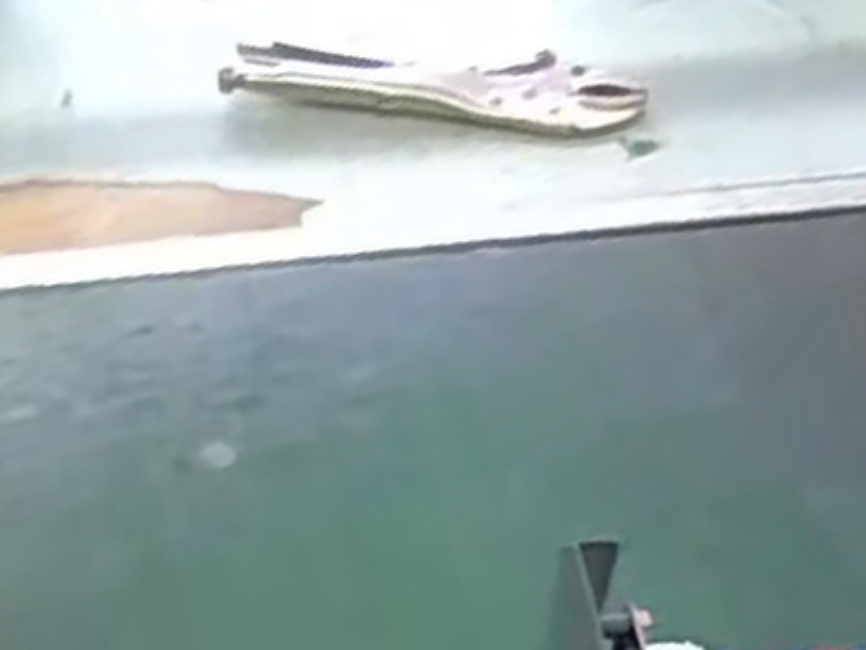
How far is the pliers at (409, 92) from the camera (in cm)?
85.7
